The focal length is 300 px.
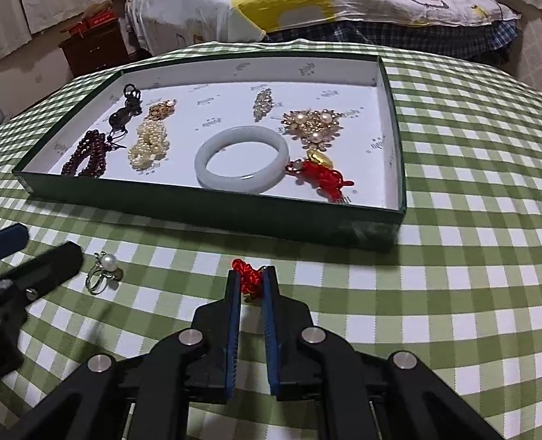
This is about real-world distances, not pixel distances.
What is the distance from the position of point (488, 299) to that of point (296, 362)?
128 mm

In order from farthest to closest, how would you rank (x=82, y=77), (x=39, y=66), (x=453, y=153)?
(x=39, y=66) → (x=82, y=77) → (x=453, y=153)

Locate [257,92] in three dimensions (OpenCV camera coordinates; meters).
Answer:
(-0.012, -0.131, 0.286)

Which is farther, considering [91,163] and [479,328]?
[91,163]

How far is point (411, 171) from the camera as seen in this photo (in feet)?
0.639

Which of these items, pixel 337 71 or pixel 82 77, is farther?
pixel 82 77

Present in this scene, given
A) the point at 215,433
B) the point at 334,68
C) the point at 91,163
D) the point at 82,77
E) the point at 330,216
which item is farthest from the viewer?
the point at 82,77

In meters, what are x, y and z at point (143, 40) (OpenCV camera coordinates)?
(-0.798, -1.143, 1.503)

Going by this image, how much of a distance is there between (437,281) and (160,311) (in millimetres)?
150

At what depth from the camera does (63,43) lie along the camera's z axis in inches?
54.83

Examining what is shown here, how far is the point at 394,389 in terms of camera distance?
58 mm

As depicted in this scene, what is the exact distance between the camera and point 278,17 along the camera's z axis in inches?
18.58

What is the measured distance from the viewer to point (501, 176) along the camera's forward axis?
18.2 centimetres

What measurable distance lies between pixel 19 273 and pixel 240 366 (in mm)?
109

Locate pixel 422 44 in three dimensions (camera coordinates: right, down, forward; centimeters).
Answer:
(45.5, -50.4, 67.2)

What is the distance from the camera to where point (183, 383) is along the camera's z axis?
0.200 ft

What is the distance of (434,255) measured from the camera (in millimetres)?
151

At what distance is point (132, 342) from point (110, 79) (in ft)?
1.101

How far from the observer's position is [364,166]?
7.86 inches

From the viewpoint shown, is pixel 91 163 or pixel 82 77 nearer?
pixel 91 163

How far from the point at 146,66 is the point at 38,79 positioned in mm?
2429

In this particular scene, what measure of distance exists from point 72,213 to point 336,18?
1.976ft

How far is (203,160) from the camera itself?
21.3cm
